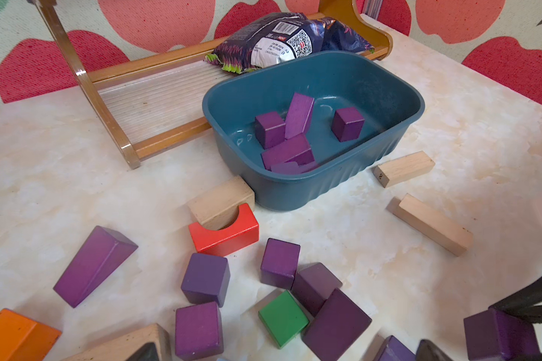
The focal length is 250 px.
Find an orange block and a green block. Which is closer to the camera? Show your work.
Orange block: pixel (18, 348), depth: about 16.4 cm
Green block: pixel (282, 315), depth: about 20.1 cm
Comparison: 16.4 < 20.1
Answer: orange block
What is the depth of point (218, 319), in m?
0.184
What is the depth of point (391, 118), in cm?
32.5
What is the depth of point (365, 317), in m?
0.163
